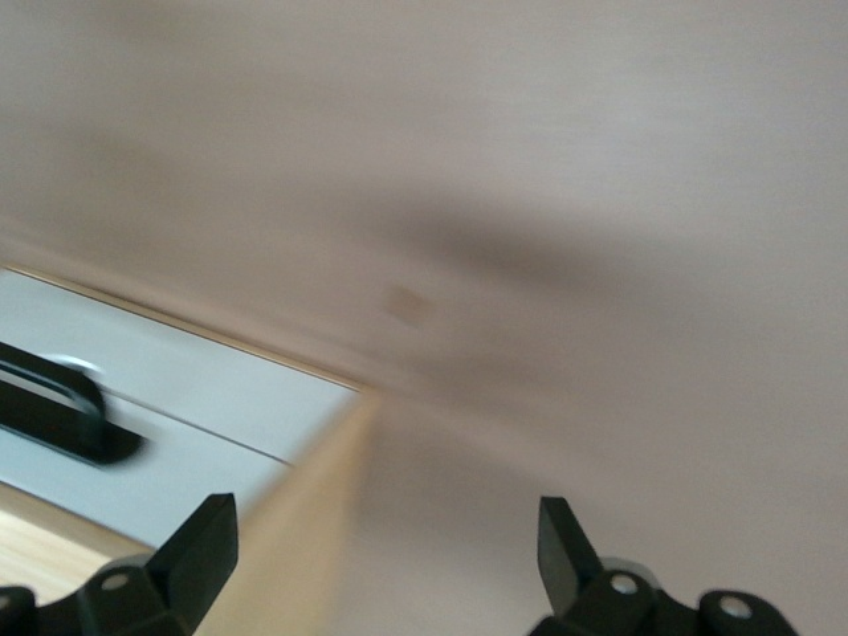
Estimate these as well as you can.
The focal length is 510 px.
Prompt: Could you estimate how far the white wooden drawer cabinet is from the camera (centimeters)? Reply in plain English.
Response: Measured from the camera, the white wooden drawer cabinet is 31 cm away.

